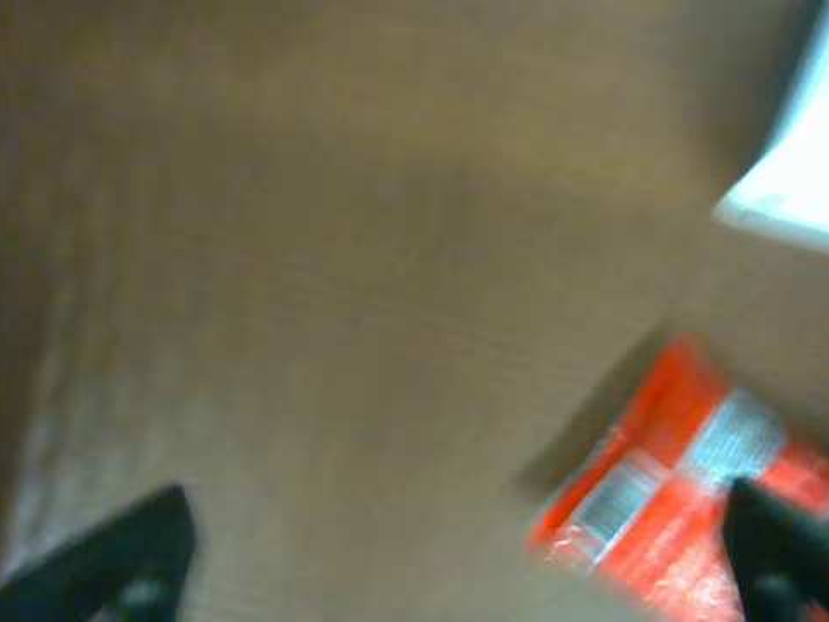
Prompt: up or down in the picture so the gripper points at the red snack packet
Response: down

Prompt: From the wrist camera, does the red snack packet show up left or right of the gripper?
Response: right

